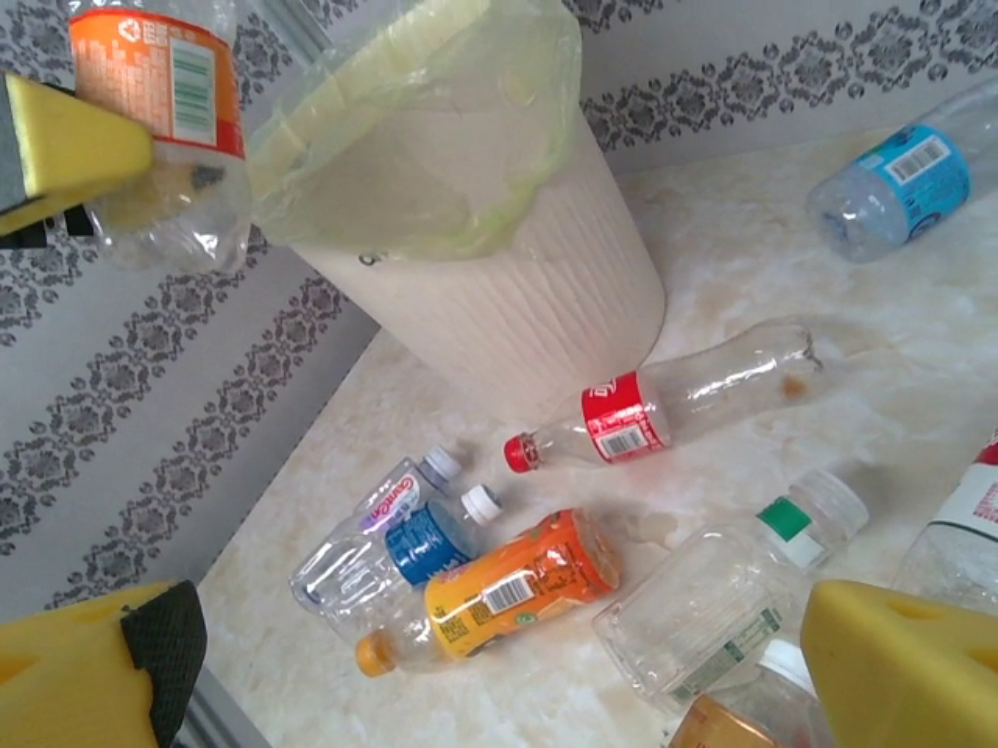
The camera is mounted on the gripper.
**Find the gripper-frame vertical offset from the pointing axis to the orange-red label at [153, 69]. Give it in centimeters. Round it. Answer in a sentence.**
You need 8cm up.

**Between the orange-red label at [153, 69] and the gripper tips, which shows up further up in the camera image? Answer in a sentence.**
In the camera image, the orange-red label at [153, 69] appears further up.

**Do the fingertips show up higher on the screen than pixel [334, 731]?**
Yes.

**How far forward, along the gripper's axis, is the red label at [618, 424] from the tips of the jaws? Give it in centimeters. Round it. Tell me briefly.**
31cm along the approach axis.

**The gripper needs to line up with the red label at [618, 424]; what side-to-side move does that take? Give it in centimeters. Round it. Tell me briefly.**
9cm to the right.

